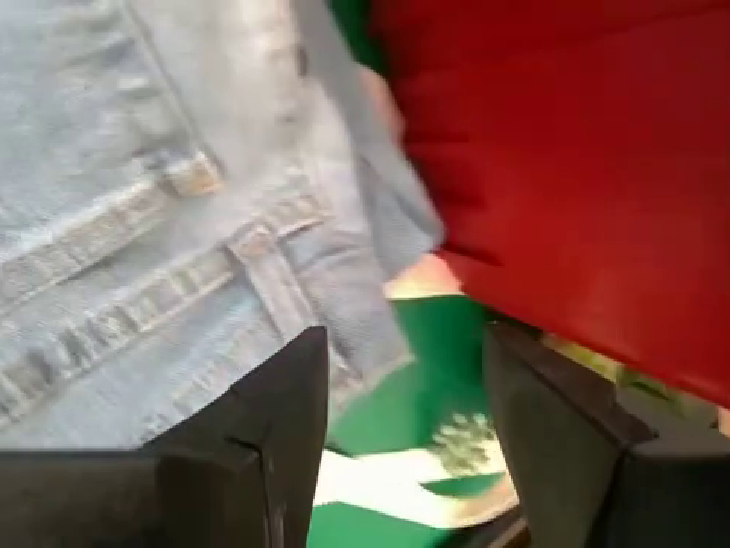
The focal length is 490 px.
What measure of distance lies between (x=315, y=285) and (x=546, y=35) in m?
0.141

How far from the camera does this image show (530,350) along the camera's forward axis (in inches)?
3.54

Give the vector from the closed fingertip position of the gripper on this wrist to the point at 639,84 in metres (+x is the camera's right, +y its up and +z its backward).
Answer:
(0.071, 0.074, -0.034)

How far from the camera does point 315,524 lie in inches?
11.81

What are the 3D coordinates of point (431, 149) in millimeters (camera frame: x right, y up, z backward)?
(33, 62, -246)

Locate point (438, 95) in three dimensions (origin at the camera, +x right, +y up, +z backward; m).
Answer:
(0.033, 0.081, -0.223)

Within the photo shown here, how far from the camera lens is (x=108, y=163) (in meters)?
0.198

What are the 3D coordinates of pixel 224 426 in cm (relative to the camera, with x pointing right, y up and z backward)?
(-1.8, -2.0, -6.4)

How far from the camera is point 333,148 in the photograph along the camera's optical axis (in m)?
0.232

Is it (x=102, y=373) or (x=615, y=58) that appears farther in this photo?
(x=102, y=373)

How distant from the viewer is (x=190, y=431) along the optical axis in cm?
6.3

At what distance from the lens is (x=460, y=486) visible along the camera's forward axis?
0.356 meters

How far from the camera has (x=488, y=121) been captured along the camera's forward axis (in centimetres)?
20.5

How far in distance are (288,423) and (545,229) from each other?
0.551ft

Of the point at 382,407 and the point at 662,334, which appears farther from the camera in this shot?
the point at 382,407

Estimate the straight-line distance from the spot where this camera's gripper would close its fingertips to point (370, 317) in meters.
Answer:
0.147

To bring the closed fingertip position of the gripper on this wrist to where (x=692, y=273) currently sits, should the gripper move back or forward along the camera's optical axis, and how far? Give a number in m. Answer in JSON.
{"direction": "forward", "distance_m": 0.048}

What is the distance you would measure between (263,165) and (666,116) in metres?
0.156

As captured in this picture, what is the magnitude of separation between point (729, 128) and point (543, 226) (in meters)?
0.084

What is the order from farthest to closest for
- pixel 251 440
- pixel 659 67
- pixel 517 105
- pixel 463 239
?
pixel 463 239, pixel 517 105, pixel 659 67, pixel 251 440

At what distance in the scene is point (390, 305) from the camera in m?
0.264

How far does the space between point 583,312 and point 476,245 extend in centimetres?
6.3

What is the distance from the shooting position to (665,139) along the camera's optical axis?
14.4cm

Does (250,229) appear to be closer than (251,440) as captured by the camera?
No

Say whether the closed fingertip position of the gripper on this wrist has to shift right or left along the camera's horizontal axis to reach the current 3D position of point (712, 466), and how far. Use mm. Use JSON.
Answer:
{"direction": "right", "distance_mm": 24}

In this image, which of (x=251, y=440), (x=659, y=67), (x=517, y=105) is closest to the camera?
(x=251, y=440)

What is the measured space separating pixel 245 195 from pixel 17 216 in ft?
0.291
